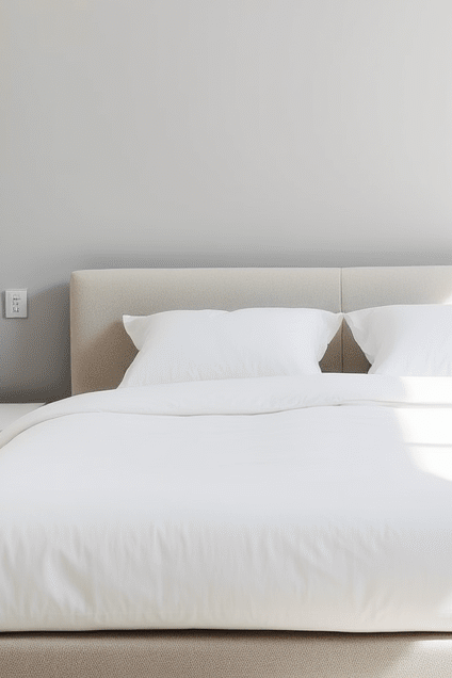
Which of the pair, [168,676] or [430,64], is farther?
[430,64]

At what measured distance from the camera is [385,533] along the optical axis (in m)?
2.31

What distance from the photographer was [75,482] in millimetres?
2540

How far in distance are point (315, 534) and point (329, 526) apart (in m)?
0.03

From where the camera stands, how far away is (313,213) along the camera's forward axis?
13.3 ft

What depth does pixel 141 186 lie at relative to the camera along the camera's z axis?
411 centimetres

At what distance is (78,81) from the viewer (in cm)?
408

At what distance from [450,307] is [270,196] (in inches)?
29.2

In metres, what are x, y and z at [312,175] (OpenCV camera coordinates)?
(0.28, -0.54, 4.04)

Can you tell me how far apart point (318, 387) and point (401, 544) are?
936mm

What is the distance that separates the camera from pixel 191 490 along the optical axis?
246 cm

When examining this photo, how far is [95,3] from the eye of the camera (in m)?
4.04

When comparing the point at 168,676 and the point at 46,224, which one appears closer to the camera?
the point at 168,676

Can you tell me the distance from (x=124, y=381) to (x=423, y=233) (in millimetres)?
1118

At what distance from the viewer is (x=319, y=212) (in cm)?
405

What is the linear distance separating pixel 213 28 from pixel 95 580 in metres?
2.21

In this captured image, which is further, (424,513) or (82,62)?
(82,62)

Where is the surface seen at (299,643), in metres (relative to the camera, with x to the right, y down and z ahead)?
(0.14, 0.55, 2.34)

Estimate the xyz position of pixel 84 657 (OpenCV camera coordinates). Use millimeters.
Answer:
(-255, 577, 2382)

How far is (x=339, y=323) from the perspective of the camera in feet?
12.7

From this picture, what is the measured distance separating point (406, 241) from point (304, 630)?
1.94 metres
